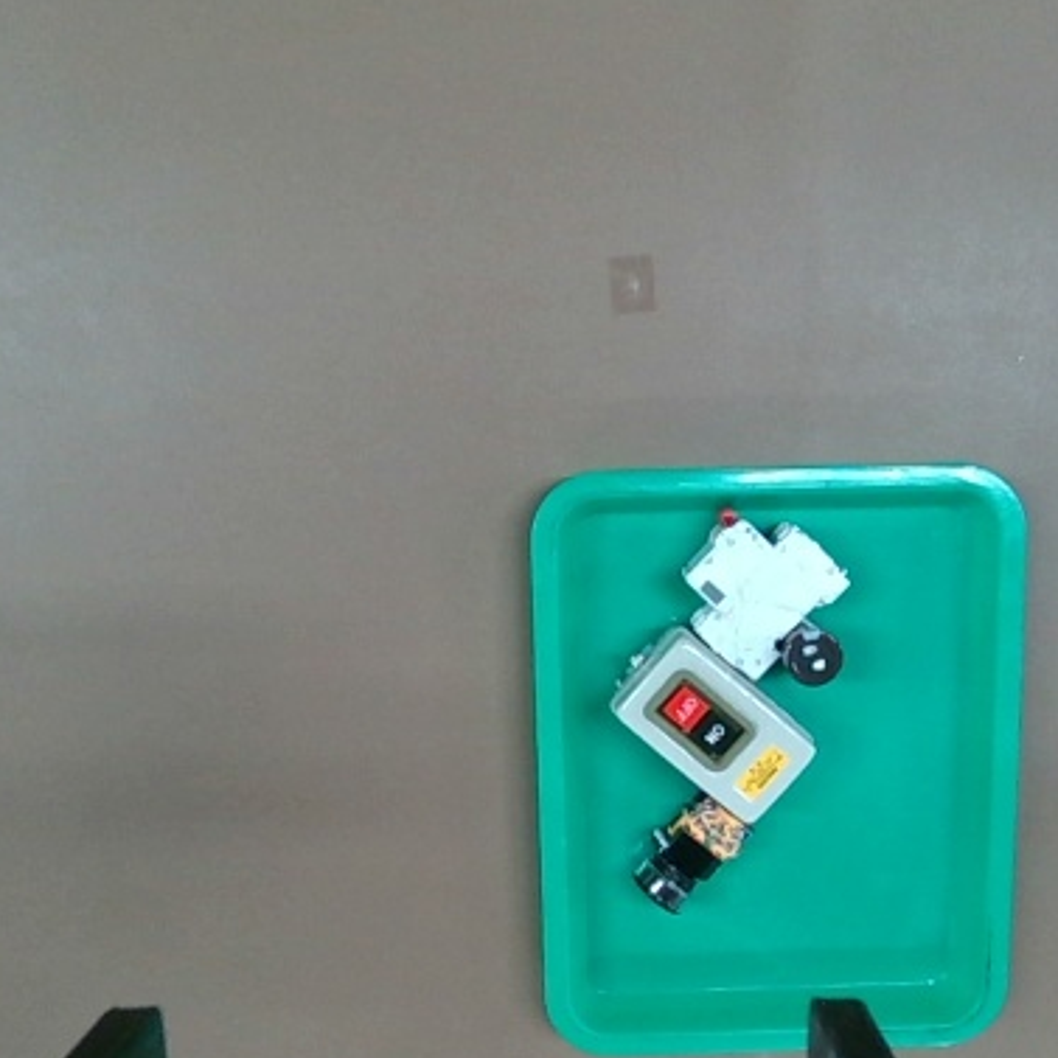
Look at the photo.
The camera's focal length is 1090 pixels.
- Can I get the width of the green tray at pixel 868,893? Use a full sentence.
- The green tray at pixel 868,893 measures 10.3 inches across.
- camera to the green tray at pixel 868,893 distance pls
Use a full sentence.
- The distance between the camera and the green tray at pixel 868,893 comes out to 24.8 inches.
